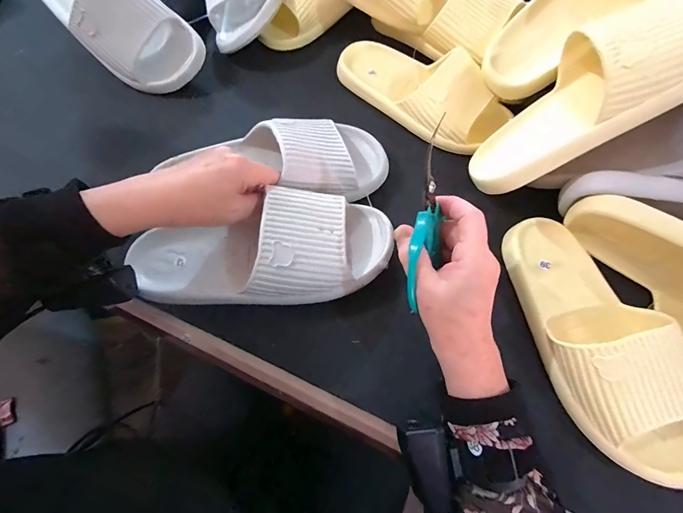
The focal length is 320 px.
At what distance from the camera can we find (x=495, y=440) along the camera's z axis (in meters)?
0.228

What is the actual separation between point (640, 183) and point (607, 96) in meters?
0.090

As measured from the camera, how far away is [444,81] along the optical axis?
0.387 m

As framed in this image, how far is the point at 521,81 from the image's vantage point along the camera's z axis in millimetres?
370

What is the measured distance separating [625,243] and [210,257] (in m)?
0.439

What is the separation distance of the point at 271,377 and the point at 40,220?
0.803 ft

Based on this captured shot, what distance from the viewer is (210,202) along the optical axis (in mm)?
284

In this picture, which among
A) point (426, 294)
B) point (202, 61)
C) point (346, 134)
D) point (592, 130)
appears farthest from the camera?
point (202, 61)

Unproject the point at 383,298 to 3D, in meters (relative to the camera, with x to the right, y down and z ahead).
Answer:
(0.043, 0.044, 0.336)

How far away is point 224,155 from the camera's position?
0.277 metres

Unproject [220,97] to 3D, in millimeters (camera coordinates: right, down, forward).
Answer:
(-175, -230, 464)

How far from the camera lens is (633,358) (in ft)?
0.876

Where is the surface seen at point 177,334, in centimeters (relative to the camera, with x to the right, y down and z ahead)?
(-16.8, 8.0, 32.9)

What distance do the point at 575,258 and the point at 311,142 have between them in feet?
1.011

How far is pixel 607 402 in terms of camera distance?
271mm

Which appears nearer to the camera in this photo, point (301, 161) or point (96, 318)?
point (301, 161)

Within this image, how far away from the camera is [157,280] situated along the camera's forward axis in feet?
1.071

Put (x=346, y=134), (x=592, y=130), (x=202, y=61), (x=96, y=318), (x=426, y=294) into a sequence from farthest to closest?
(x=96, y=318) > (x=202, y=61) > (x=346, y=134) > (x=592, y=130) > (x=426, y=294)

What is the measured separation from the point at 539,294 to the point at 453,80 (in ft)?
0.871

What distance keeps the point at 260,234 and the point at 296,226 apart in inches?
1.35

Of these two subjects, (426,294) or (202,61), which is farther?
(202,61)

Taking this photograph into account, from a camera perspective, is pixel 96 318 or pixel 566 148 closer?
pixel 566 148

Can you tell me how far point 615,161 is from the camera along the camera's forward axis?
0.352 meters
